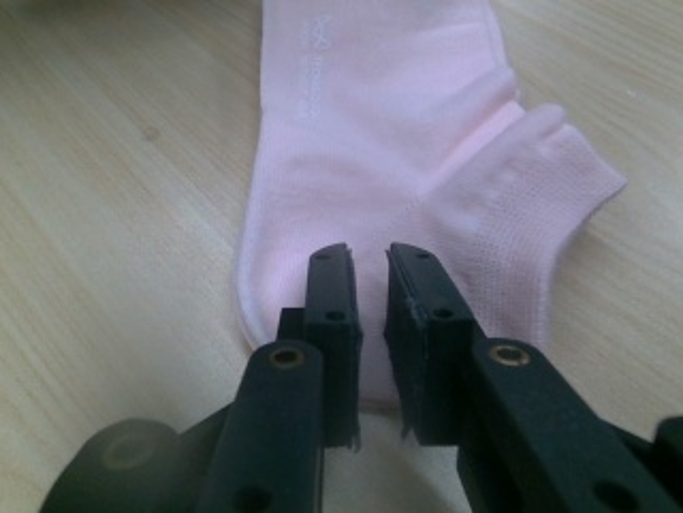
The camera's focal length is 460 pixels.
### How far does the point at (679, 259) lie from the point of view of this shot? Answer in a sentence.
The camera is separated from the point at (679, 259) by 0.126m.

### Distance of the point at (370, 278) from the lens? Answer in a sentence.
The distance between the lens and the point at (370, 278) is 0.106m.

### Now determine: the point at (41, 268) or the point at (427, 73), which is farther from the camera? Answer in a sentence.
Comparing the point at (427, 73) and the point at (41, 268), the more distant object is the point at (427, 73).

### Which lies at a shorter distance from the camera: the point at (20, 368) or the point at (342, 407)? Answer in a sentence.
Looking at the point at (20, 368) and the point at (342, 407), what sits nearer the lens is the point at (342, 407).

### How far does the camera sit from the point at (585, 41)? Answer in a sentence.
The camera is separated from the point at (585, 41) by 0.174m.

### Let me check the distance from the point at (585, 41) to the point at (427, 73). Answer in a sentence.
As the crow flies, the point at (585, 41) to the point at (427, 73) is 0.064m.

